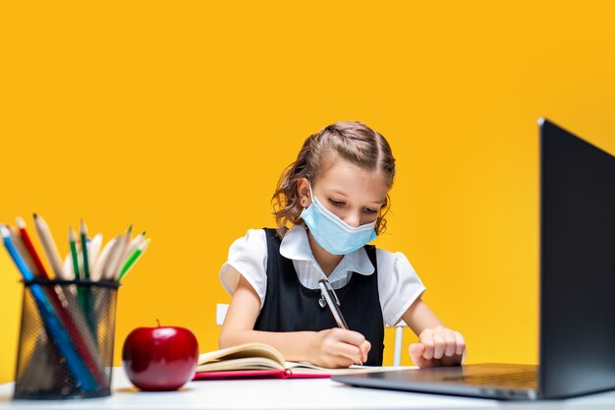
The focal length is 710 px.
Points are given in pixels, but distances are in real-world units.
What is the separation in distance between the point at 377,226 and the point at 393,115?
105 centimetres

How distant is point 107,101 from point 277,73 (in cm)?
65

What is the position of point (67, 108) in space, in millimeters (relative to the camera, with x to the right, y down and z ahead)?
(-888, -356, 2635)

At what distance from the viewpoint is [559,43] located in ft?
8.49

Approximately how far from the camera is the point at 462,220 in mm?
2553

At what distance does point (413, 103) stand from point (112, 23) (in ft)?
3.86

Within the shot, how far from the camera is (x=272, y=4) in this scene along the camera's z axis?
9.07ft

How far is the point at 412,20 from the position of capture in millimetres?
2732

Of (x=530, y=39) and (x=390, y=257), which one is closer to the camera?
(x=390, y=257)

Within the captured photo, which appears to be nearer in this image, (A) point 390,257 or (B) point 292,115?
(A) point 390,257

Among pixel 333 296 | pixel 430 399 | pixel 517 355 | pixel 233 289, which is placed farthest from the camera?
pixel 517 355

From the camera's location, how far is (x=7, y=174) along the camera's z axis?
8.32 feet

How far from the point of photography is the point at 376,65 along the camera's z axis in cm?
273

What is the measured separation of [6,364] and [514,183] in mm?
2041

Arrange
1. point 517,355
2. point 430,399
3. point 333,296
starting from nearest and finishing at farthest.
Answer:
point 430,399
point 333,296
point 517,355

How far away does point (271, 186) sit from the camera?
8.68 feet

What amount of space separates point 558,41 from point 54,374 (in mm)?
2393

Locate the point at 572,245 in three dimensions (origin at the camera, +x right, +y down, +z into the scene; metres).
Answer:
(0.24, 0.04, 0.65)

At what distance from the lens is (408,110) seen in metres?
2.68

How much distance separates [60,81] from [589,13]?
195cm

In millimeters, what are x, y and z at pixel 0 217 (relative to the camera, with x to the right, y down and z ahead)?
(-1048, 44, 2432)

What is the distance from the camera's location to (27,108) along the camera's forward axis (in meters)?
2.60

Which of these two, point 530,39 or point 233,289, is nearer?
point 233,289
